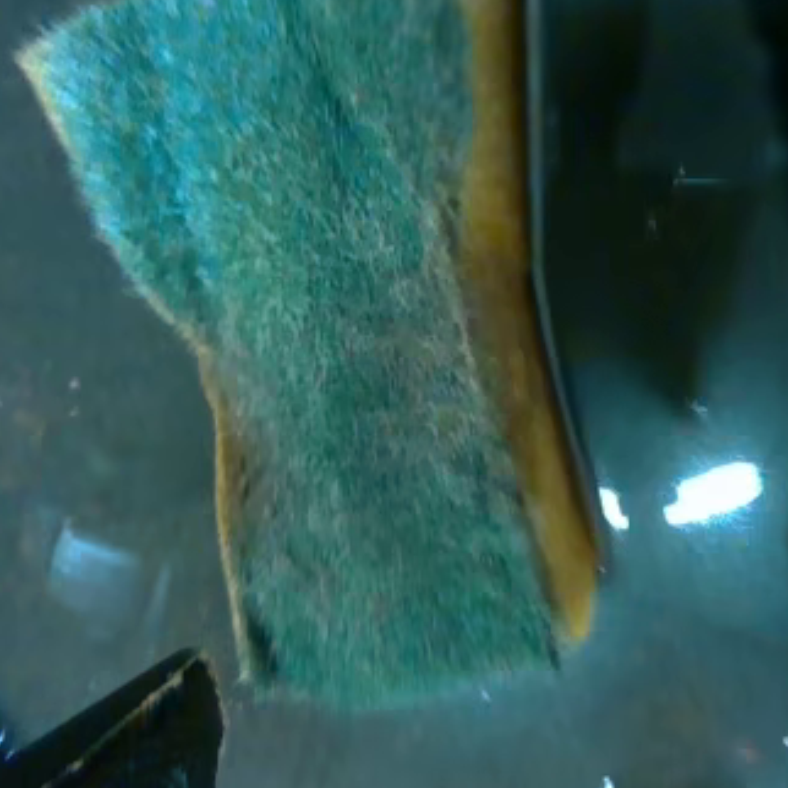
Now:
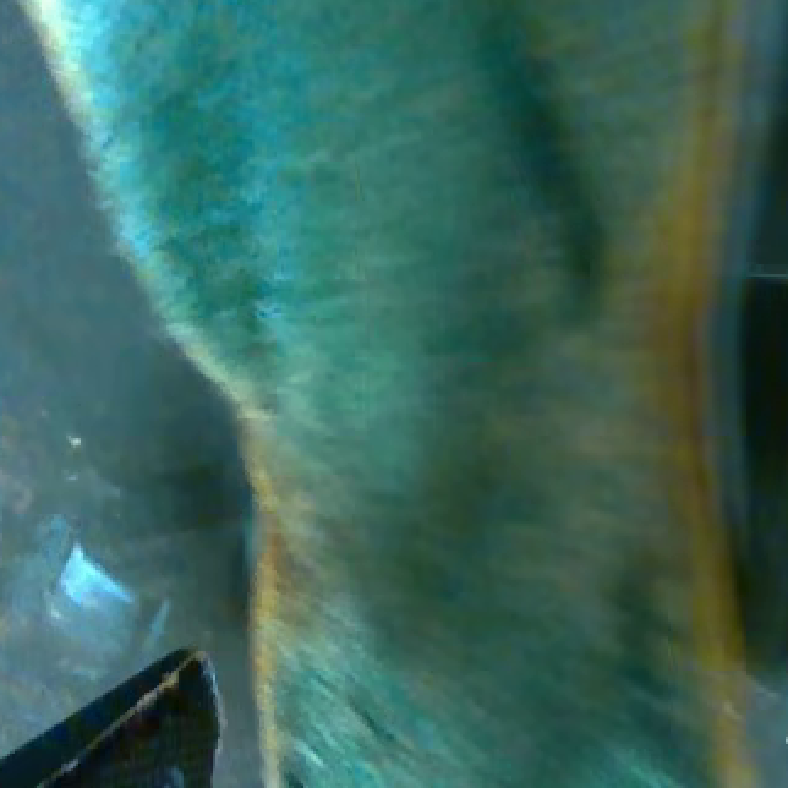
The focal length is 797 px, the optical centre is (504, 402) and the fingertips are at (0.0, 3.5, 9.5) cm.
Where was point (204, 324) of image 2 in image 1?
[158, 284]
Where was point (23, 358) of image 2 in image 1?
[29, 322]
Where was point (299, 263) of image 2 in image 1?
[218, 239]
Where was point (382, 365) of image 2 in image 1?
[278, 306]
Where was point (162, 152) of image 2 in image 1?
[124, 171]
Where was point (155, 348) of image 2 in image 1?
[125, 301]
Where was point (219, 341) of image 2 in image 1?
[168, 295]
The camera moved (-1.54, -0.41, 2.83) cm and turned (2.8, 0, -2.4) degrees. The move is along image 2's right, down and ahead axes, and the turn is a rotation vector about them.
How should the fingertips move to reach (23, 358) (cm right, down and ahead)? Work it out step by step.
In image 1: (29, 322)
Lens distortion: small
With the camera's turn undone = (29, 322) rotated by (-2.8, 0, 2.4) degrees = (34, 341)
Parallax in y = 341 - 358 = -17 px
Pixels from centre = 341 - 402 = -61 px
Depth = (focal length * move down - pixels from centre * move ahead) / parallax = (797 * (-0.41) - (-61) * 2.83) / (-17) = (-326.77 - (-172.63)) / (-17) = -154.14 / (-17) = 9.1 cm
Right of the camera = (x - centre x) * depth / focal length = (23 - 504) * 9.1 / 797 = -5.5 cm
Down from the camera = (y - centre y) * depth / focal length = (358 - 402) * 9.1 / 797 = -0.5 cm
From the fingertips = (right, down, depth) - fingertips = (-5.5, -0.5, 9.1) - (0.0, 3.5, 9.5) = (-5.5, -4.0, -0.4) cm
Would closing now pinch that exact spot? no
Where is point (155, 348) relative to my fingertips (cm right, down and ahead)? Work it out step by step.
In image 1: (125, 301)
Lens distortion: small, but the point shifts too little to triangulate reliably
Depth by eye ~ 9.0 cm
Right of the camera = (x - centre x) * depth / focal length = (155 - 504) * 9.0 / 797 = -3.9 cm
Down from the camera = (y - centre y) * depth / focal length = (348 - 402) * 9.0 / 797 = -0.6 cm
From the fingertips = (right, down, depth) - fingertips = (-3.9, -0.6, 9.0) - (0.0, 3.5, 9.5) = (-3.9, -4.1, -0.5) cm
Would closing now pinch that exact spot? no
